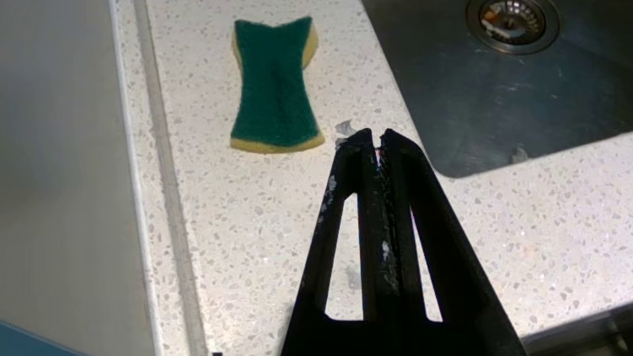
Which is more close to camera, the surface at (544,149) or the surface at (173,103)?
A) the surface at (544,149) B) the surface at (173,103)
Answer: B
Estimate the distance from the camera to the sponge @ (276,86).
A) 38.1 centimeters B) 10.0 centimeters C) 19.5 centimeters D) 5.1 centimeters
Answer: A
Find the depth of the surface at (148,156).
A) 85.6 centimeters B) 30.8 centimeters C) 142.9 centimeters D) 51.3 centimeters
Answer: B
